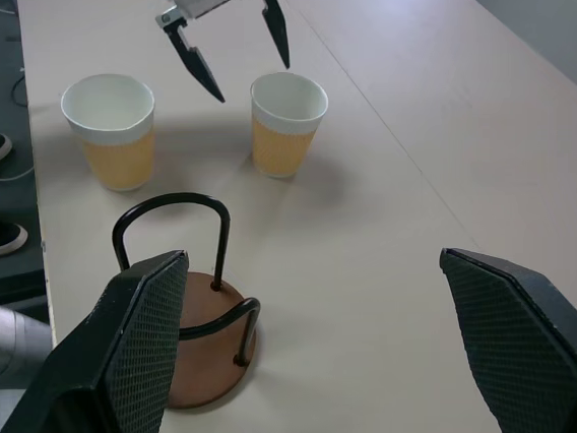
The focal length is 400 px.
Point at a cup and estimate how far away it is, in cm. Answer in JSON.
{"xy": [107, 108], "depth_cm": 35.8}
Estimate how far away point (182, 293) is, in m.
0.10
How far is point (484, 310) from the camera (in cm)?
8.4
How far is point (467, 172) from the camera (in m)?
0.49
